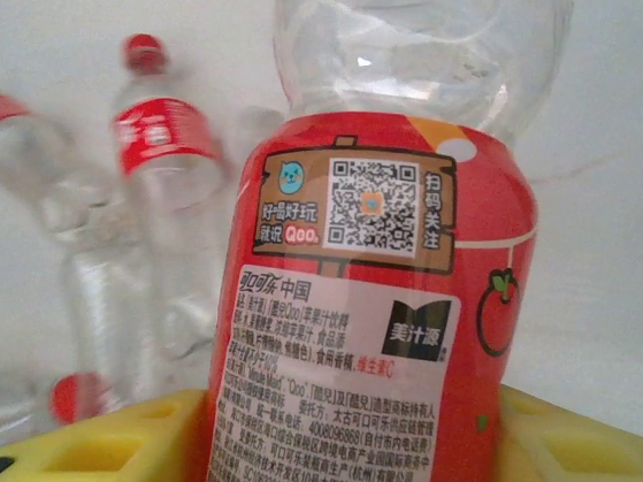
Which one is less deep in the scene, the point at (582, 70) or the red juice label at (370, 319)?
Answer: The red juice label at (370, 319) is closer to the camera.
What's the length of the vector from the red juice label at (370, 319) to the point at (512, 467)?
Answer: ~3 centimeters
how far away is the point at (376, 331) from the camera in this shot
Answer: The camera is 6 centimeters from the point at (376, 331).
